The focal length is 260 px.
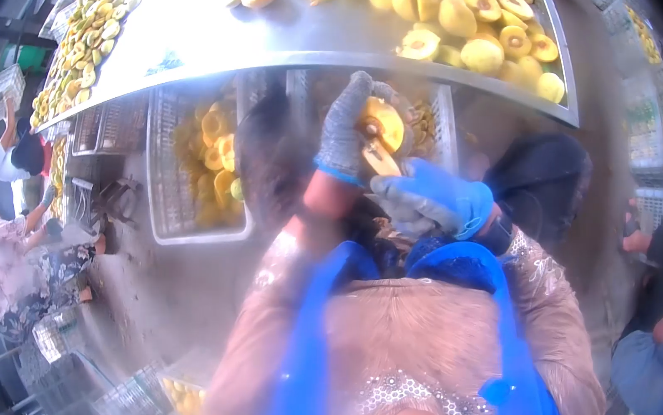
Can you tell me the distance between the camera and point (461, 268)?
0.828 ft

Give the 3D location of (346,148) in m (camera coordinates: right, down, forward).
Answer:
(0.015, -0.060, 0.257)

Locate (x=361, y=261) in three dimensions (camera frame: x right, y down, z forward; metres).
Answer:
(0.036, 0.065, 0.300)

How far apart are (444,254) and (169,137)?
32.51 inches

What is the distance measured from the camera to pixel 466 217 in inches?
9.76

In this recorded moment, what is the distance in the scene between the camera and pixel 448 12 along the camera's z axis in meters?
0.267

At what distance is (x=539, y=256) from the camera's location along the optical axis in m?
0.234

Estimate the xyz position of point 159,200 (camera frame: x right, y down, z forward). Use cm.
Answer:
(-51.0, -2.8, 63.7)

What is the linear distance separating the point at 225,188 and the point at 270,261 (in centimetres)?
45.4

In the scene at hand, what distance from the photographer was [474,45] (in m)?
0.271

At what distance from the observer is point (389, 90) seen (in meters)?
0.235

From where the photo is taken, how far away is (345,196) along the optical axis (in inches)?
11.53

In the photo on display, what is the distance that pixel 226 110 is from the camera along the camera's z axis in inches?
25.37

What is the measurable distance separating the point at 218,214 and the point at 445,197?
28.52 inches

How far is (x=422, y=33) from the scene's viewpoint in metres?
0.311
